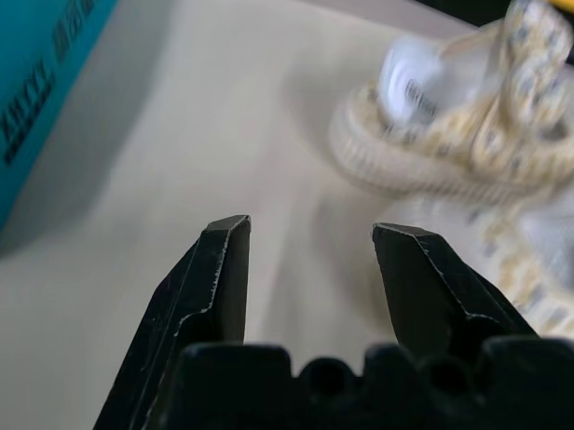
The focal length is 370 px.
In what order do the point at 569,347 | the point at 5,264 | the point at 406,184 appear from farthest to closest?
the point at 406,184 → the point at 5,264 → the point at 569,347

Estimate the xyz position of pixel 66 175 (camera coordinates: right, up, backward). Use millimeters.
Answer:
(-101, 18, -167)

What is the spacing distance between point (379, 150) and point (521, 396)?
146 millimetres

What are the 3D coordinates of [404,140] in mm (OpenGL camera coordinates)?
(58, 37, -181)

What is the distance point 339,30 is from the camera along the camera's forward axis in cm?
27.5

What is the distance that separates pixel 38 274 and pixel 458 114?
0.194 metres

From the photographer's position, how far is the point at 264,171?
193mm

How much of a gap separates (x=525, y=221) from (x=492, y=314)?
0.400 feet

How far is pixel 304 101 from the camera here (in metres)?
0.226

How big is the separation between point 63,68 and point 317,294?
0.559ft

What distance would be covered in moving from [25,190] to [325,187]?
14.1cm

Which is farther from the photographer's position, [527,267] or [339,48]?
[339,48]

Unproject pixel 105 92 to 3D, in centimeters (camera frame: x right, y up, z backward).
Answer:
(-9.9, 6.7, -19.9)

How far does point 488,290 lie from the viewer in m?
0.068

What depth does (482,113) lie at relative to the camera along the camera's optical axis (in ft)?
0.566

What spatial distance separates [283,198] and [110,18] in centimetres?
16.9

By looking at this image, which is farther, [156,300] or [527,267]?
[527,267]

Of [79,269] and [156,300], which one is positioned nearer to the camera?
[156,300]

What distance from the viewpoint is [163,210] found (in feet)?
0.549

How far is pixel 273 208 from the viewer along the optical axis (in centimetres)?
18.1

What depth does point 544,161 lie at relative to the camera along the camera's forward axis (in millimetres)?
172

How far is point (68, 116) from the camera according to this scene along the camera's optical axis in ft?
0.606

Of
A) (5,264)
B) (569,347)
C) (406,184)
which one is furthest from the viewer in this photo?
(406,184)
